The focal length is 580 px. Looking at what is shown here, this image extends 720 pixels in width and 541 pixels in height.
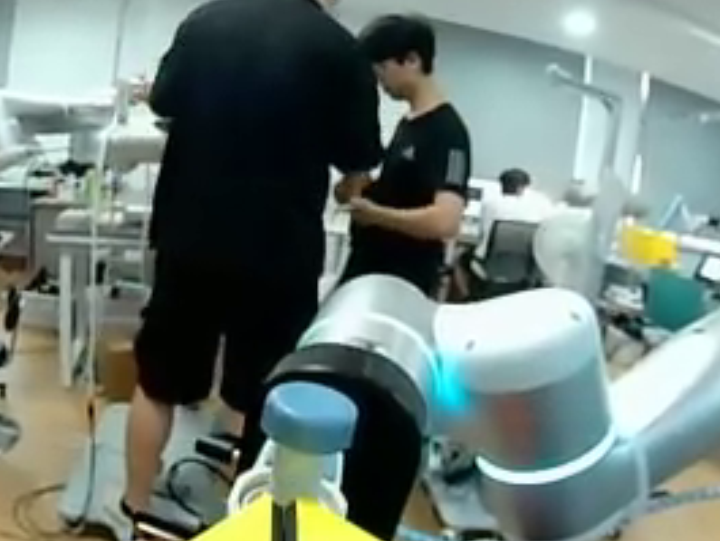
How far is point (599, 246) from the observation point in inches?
78.21

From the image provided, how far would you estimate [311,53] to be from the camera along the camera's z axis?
3.654ft

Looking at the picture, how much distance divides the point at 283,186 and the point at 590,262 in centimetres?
134.1

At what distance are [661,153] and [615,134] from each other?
412.6cm

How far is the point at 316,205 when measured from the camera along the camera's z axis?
1251 mm

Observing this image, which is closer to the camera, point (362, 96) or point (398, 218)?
point (362, 96)

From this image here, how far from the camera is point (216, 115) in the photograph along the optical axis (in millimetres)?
1123

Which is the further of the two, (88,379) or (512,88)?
(512,88)

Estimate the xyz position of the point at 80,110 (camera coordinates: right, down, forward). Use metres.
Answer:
(-0.692, -0.413, 1.290)

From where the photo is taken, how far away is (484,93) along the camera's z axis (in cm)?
497.8

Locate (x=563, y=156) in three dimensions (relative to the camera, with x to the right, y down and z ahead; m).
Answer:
(1.966, -1.085, 5.217)

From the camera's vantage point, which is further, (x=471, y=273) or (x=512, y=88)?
(x=512, y=88)

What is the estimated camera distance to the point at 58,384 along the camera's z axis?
96.59 inches

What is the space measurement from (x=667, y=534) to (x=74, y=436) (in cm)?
245.3

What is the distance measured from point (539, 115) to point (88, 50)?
4112 millimetres

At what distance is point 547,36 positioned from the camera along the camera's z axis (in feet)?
15.439

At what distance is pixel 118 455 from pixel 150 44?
3.802 metres

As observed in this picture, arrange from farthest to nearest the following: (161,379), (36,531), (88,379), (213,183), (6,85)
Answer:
1. (6,85)
2. (88,379)
3. (36,531)
4. (161,379)
5. (213,183)

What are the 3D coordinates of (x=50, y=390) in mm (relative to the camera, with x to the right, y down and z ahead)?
(-1434, 560, 2374)

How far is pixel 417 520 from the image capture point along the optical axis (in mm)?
1883

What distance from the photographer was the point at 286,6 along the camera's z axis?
1.136 m

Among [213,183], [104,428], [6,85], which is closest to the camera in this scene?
[213,183]

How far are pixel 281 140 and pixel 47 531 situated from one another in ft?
4.540
